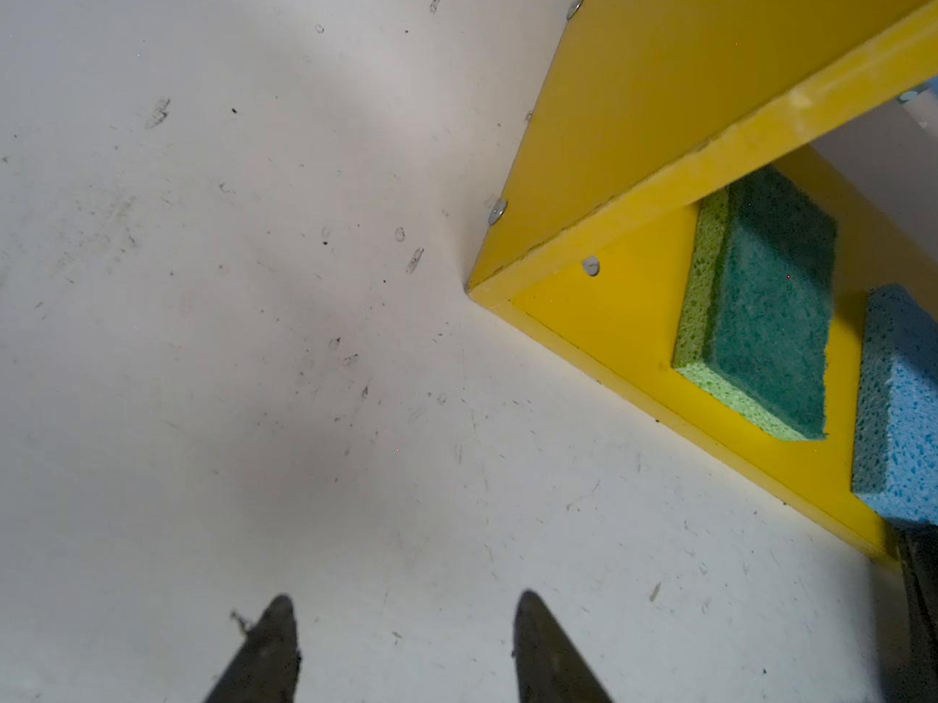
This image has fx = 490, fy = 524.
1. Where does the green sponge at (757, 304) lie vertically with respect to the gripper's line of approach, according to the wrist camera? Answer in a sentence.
Moving 0.3 centimeters up aligns it.
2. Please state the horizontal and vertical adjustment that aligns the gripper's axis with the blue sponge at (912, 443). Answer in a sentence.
The gripper should go 25.9 centimeters right and 6.9 centimeters down.
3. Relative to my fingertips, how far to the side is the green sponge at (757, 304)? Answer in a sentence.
That's 15.7 centimeters right.
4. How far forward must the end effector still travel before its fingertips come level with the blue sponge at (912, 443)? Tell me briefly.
13.2 centimeters more.
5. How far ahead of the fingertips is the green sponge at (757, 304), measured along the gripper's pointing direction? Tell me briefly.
Approx. 13.3 centimeters.
